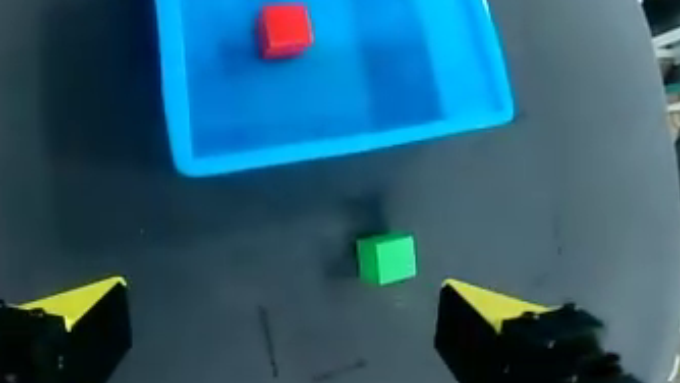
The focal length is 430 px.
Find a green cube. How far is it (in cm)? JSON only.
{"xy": [387, 257], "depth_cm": 26.7}
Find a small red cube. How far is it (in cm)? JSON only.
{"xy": [284, 23], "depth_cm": 27.1}
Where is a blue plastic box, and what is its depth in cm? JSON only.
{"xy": [406, 64], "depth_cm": 32.8}
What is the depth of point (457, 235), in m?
0.319
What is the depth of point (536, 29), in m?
0.391
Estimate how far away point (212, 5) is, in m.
0.289
